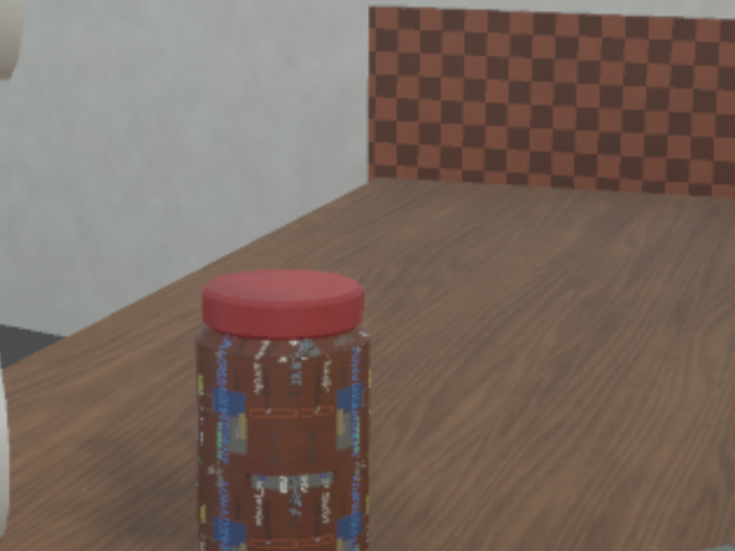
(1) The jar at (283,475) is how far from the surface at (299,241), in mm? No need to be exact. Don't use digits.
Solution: nine hundred twenty-one millimetres
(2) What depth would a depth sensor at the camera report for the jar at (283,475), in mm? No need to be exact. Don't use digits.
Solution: six hundred ninety-five millimetres
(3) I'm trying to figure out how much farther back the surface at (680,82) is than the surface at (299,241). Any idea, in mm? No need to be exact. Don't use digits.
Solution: two hundred forty-two millimetres
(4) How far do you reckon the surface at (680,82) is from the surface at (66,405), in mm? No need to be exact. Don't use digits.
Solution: nine hundred twenty-nine millimetres
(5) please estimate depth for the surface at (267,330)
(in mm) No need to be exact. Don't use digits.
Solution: six hundred eighty-seven millimetres
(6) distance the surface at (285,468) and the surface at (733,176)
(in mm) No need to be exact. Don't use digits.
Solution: one thousand two hundred thirty-seven millimetres
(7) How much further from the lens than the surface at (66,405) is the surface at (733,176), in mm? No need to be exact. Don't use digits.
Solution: seven hundred forty-seven millimetres
